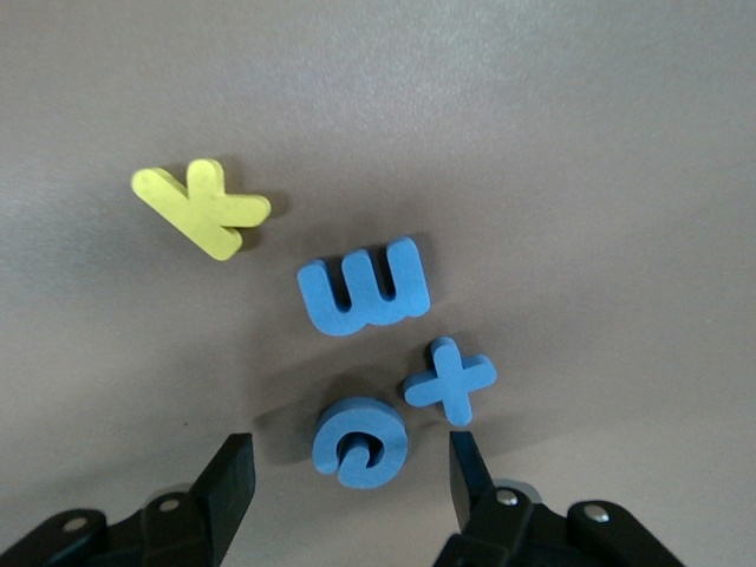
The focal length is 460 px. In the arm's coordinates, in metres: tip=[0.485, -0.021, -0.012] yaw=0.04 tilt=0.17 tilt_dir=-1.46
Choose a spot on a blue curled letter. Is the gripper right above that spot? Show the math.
Blue curled letter: at (358, 422)
Where the gripper would land: (350, 451)
Gap right in the image ≈ 0.004 m
Gap up in the image ≈ 0.019 m
Image right, in the arm's axes = (cos(yaw), sin(yaw)) = (cos(0.04), sin(0.04)) = (0.999, 0.040)
Image up, in the arm's axes = (-sin(yaw), cos(yaw)) = (-0.040, 0.999)
Move = gap right × image right + gap up × image up = 0.004 × (0.999, 0.040) + 0.019 × (-0.040, 0.999) = (0.003, 0.019) m
Goal = tip + move = (0.485, -0.021) + (0.003, 0.019) = (0.488, -0.002) m
Length of the move = √(0.003² + 0.019²) = 0.019 m
Lined up (within 0.02 m)? 0.019 < 0.02, so yes
